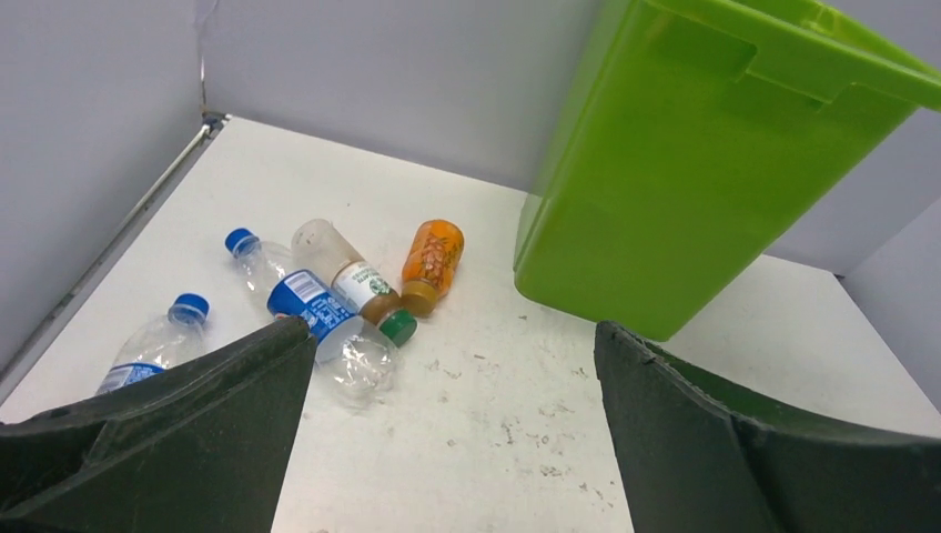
In the frame, the bin at (x=736, y=97) relative to the label at (x=361, y=283) is on the right.
The side of the image the bin at (x=736, y=97) must move toward to reach the orange bottle at (x=436, y=250) is the left.
If the bin at (x=736, y=97) were picked up and set down at the green cap at (x=400, y=327), it would have traveled across the image to the left.
Sliding the bin at (x=736, y=97) over to the orange bottle at (x=436, y=250) would move it in the image in this vertical direction: down.
Considering only the image's vertical axis, the way the label at (x=361, y=283) lies from the bin at (x=736, y=97) is down.
Toward the green cap at (x=400, y=327), the bin at (x=736, y=97) must move in the image in this vertical direction: down.
